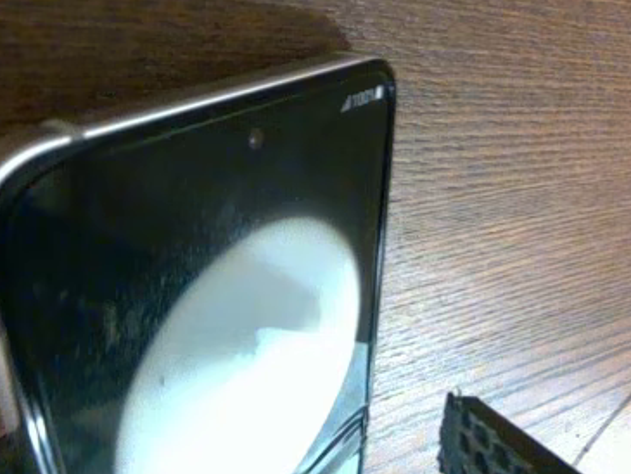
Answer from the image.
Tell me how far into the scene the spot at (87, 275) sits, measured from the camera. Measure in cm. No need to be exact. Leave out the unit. 7
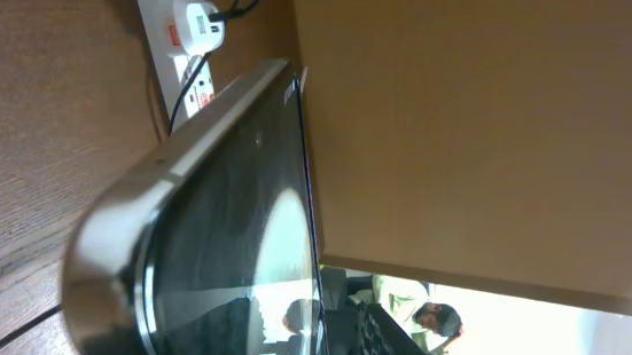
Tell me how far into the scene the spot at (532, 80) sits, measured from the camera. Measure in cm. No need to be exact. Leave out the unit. 61
